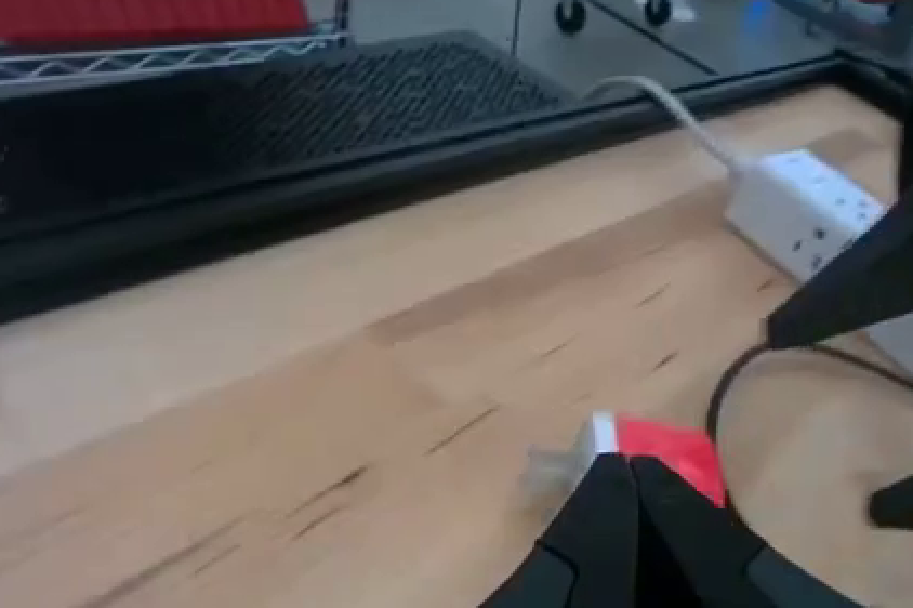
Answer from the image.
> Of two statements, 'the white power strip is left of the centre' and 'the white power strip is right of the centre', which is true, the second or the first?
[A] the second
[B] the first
[A] the second
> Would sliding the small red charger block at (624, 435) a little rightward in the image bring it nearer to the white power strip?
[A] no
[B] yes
[B] yes
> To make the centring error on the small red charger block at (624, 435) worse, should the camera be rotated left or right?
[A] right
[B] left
[B] left
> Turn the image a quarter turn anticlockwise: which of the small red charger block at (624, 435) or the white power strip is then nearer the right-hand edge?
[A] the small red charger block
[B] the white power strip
[A] the small red charger block
